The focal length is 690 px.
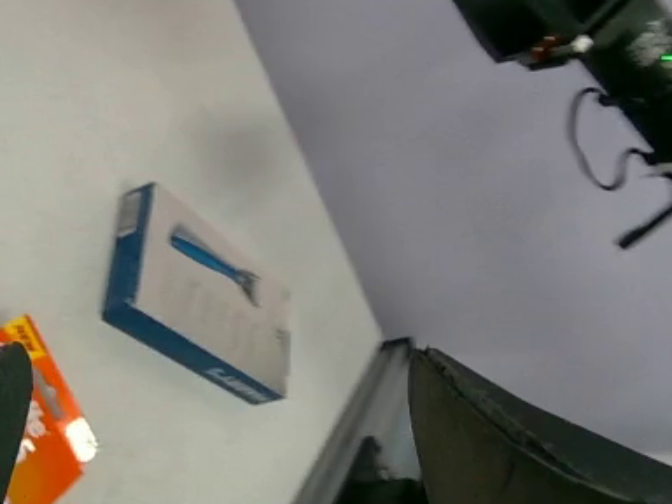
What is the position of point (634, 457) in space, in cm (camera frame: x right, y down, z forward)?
(3.8, 2.6, 9.2)

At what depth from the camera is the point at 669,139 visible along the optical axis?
1.573ft

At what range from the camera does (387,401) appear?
86.4 centimetres

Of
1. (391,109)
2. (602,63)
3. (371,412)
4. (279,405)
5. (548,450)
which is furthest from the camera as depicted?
(391,109)

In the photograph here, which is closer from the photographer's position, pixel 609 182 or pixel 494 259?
pixel 609 182

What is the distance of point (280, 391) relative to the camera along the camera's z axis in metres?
0.587

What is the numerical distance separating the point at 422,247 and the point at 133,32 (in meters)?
0.467

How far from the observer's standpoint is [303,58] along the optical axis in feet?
2.865

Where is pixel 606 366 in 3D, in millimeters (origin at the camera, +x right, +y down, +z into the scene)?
(334, 144, 902)

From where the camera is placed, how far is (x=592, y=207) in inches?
33.02

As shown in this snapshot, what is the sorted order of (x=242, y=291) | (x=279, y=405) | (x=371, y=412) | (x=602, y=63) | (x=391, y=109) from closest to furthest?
(x=602, y=63), (x=242, y=291), (x=279, y=405), (x=371, y=412), (x=391, y=109)

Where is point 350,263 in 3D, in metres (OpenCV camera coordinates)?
(0.017, 0.015, 0.896)

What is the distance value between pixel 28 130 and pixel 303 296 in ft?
1.209

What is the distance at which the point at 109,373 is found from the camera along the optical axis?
1.504ft

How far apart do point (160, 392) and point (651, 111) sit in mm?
386

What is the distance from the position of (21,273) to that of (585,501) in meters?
0.407

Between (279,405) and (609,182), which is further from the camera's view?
(609,182)

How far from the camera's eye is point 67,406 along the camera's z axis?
390mm

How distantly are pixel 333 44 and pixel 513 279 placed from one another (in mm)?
367

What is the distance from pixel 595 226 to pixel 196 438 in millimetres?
548

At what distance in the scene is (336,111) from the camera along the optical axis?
0.884 meters

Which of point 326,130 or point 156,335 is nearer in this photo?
point 156,335

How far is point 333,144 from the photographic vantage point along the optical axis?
901mm
